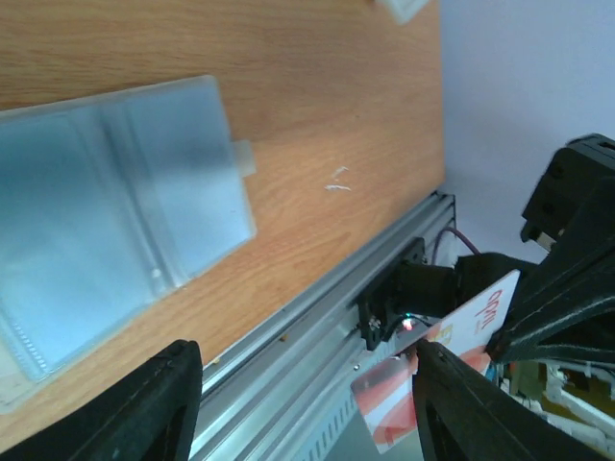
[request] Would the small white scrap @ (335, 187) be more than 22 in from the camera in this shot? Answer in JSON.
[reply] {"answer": false}
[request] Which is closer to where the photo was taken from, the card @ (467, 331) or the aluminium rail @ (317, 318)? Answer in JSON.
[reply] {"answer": "card"}
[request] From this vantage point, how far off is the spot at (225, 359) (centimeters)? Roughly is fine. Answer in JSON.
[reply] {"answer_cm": 26}
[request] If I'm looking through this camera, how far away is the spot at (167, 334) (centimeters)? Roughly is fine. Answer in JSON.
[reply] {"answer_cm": 21}
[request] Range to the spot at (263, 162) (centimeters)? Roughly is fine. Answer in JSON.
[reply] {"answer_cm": 26}
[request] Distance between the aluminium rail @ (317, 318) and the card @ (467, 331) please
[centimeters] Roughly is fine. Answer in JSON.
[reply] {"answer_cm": 23}
